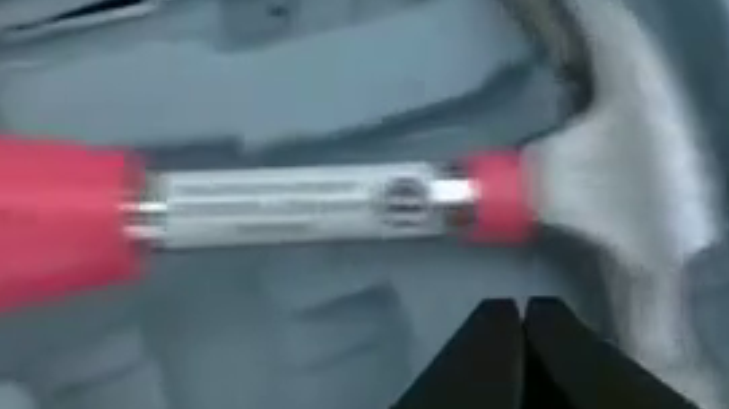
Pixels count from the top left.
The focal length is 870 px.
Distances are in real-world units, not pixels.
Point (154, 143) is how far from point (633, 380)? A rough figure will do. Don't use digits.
Three inches
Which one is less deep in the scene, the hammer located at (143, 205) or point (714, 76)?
The hammer located at (143, 205)
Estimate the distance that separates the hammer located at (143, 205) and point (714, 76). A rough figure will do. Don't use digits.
Three inches
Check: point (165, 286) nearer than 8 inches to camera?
Yep
